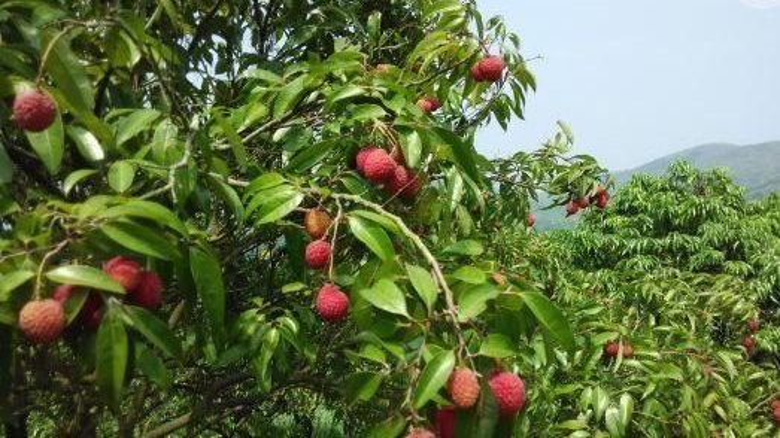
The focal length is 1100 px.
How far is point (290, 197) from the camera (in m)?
1.058
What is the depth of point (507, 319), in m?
0.925
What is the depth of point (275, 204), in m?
1.060
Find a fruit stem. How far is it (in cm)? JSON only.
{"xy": [43, 265], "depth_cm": 78.9}
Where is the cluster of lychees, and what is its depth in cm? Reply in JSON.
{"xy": [91, 309], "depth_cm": 82.3}
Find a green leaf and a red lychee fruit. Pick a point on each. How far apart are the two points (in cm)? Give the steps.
Green leaf: at (111, 358), depth ≈ 79.4 cm
Red lychee fruit: at (42, 321), depth ≈ 76.0 cm
Offset in the image plane ≈ 4.9 cm
Depth offset = 79.4 - 76.0 = 3.4 cm
Distance = sqrt(offset in the image plane^2 + depth offset^2) = sqrt(4.9^2 + 3.4^2) = 6.0 cm
